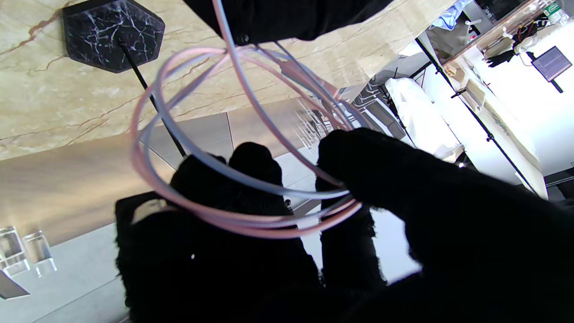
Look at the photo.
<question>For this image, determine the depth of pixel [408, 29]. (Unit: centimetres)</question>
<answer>72.7 cm</answer>
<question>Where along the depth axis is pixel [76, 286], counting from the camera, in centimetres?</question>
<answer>35.7 cm</answer>
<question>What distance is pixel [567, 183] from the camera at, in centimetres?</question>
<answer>373.4 cm</answer>
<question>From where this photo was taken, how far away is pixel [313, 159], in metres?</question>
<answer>0.775 m</answer>
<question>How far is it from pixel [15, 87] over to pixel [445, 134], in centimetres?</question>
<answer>535.9 cm</answer>
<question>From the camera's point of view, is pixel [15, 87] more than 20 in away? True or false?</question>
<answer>false</answer>
